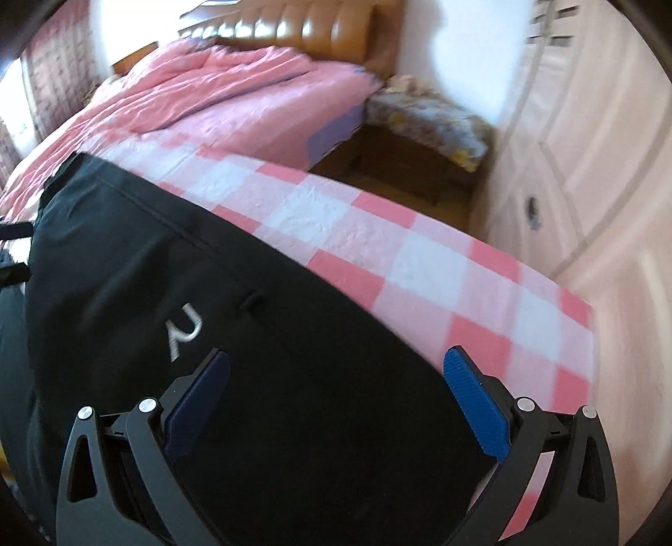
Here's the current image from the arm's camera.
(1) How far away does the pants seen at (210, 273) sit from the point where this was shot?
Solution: About 17.0 cm
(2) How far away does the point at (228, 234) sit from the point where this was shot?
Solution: About 18.8 cm
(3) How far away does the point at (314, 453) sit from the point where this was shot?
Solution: About 11.1 cm
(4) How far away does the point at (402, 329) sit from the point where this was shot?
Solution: About 17.0 cm
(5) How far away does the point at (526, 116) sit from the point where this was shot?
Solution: About 55.8 cm
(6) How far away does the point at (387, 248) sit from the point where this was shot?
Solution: About 20.5 cm
